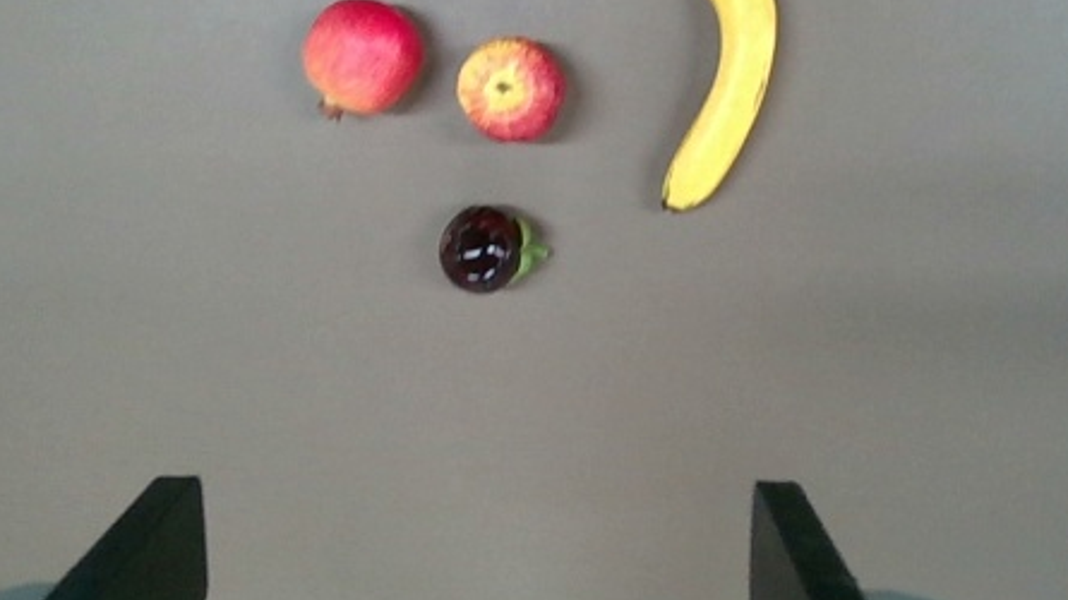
Input: Jaw opening for the apple located at (510, 78)? (Unit: cm) Roughly is fine. Number only.
Output: 7
Input: What's the camera depth reading for the apple located at (510, 78)? (Unit: cm) Roughly is fine. Number only.
Output: 60
